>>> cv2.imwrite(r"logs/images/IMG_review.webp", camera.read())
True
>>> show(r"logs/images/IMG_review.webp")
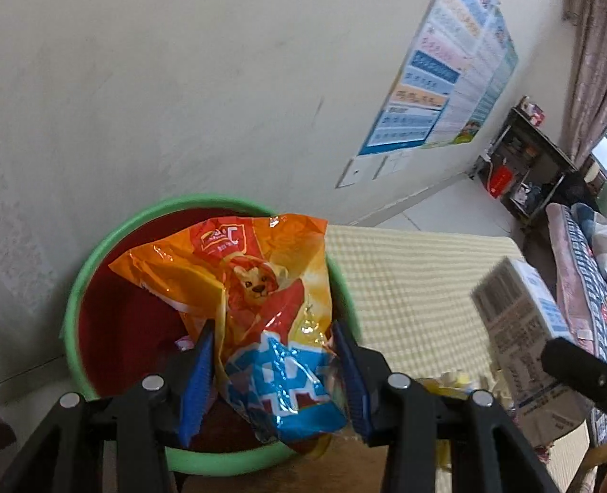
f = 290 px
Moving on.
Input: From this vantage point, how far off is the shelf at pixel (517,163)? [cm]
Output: 190.9
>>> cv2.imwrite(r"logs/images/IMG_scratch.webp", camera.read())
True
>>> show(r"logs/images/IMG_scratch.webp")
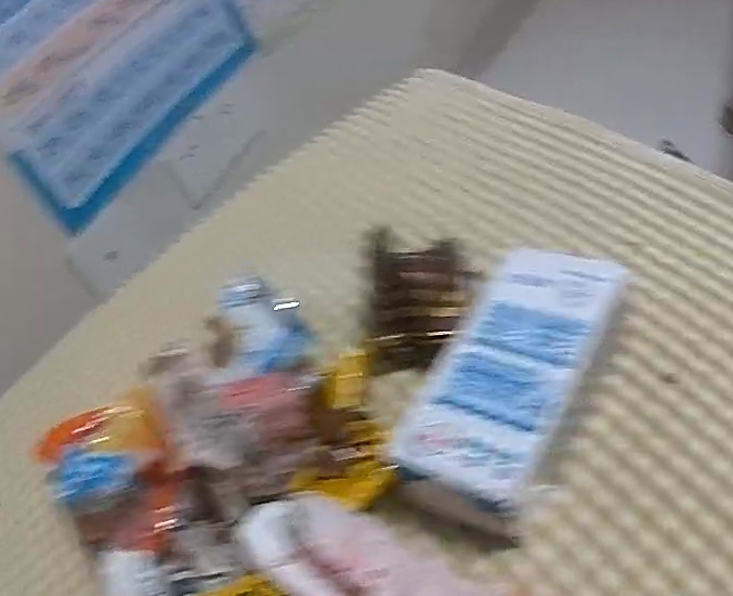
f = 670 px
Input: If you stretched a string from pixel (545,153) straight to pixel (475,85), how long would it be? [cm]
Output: 11.3
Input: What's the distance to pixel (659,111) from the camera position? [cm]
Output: 115.4
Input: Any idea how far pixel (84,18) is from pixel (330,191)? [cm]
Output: 45.2
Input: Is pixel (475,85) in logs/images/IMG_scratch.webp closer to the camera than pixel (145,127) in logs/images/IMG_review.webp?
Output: no
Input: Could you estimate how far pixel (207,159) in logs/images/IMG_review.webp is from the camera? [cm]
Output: 36.5
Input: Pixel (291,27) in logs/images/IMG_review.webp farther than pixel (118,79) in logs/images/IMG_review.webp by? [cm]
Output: 8.0
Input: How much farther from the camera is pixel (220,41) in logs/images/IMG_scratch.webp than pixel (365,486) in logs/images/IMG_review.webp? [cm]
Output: 70.5
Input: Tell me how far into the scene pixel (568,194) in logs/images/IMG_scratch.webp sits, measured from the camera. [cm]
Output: 34.5
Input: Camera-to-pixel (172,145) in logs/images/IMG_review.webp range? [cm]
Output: 30.7
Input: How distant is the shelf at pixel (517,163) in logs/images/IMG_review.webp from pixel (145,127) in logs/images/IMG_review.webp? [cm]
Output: 264.2
